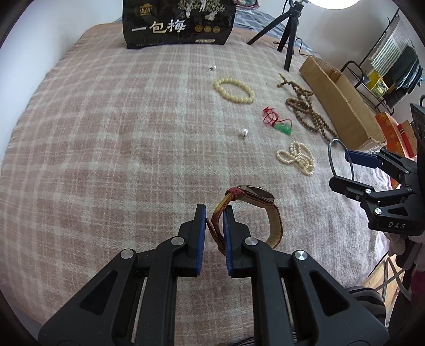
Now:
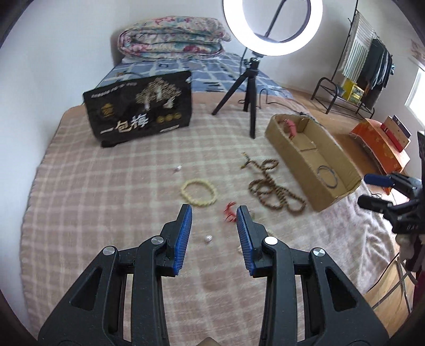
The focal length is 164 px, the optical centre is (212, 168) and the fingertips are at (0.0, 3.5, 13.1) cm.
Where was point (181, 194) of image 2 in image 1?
[214, 87]
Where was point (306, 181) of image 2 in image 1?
[339, 118]
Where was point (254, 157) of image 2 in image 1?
[290, 82]
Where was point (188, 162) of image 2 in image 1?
[224, 66]
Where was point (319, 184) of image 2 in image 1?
[354, 121]
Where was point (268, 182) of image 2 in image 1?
[304, 105]
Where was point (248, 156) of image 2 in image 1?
[285, 79]
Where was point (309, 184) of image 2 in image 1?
[341, 121]
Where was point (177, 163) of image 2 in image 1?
[212, 64]
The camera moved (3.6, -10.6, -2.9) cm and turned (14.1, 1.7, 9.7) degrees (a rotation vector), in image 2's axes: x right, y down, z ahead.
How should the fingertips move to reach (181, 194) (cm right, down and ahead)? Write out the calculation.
Same point in image 1: (214, 87)
Lens distortion: too large to triangulate
Depth ~ 27.9 cm
Right of the camera ~ -5.5 cm
Down from the camera ~ 4.5 cm
From the fingertips = (right, down, depth) - fingertips = (-5.5, 4.5, 27.9) - (0.0, 3.5, 13.1) = (-5.5, 1.0, 14.8) cm
Would the fingertips close on that exact spot? no
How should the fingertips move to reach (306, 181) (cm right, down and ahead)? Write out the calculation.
Same point in image 1: (339, 118)
Lens distortion: too large to triangulate
Depth ~ 29.9 cm
Right of the camera ~ 19.5 cm
Down from the camera ~ 2.8 cm
From the fingertips = (right, down, depth) - fingertips = (19.5, 2.8, 29.9) - (0.0, 3.5, 13.1) = (19.5, -0.7, 16.8) cm
Would the fingertips close on that exact spot? no
